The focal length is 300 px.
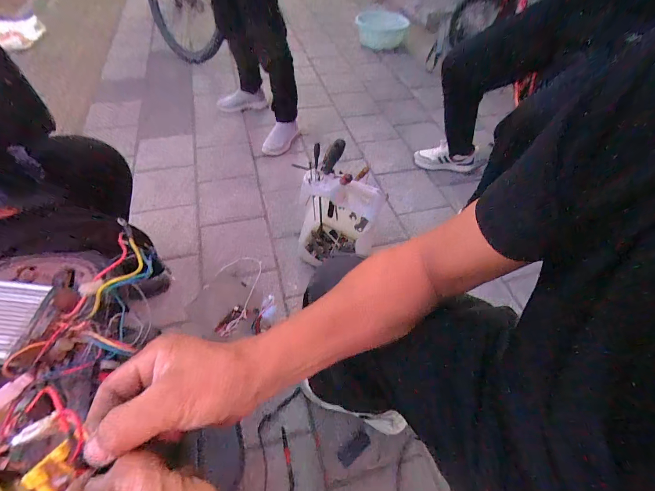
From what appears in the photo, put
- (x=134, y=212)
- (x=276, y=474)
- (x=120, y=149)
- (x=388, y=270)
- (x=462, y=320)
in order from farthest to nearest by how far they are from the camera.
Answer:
(x=120, y=149) > (x=134, y=212) > (x=276, y=474) > (x=462, y=320) > (x=388, y=270)

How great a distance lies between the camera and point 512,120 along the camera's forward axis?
3.303ft

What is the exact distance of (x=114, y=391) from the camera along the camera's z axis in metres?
0.229

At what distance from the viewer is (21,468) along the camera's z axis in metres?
0.245

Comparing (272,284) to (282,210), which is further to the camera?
(282,210)

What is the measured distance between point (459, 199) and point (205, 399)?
1.380m

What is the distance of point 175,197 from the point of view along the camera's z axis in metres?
1.432

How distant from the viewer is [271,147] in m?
1.529

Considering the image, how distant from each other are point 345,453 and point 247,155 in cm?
137.8

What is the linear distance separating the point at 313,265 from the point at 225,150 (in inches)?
36.08

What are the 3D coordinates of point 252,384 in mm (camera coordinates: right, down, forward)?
(-61, 114, 246)

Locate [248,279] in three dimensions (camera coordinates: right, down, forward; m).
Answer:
(-0.257, 0.110, 0.985)

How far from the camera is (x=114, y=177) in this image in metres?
0.768

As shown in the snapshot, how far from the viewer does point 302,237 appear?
107.0cm

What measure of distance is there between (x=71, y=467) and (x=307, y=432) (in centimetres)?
57.9

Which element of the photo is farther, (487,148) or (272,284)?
(487,148)

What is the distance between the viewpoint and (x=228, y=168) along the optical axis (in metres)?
1.447

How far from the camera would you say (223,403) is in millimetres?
224

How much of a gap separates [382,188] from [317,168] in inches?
20.95

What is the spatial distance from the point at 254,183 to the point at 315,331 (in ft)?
3.719

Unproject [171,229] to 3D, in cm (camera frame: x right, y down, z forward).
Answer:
(-58.9, -6.1, 115.2)

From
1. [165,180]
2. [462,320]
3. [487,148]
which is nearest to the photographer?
[462,320]
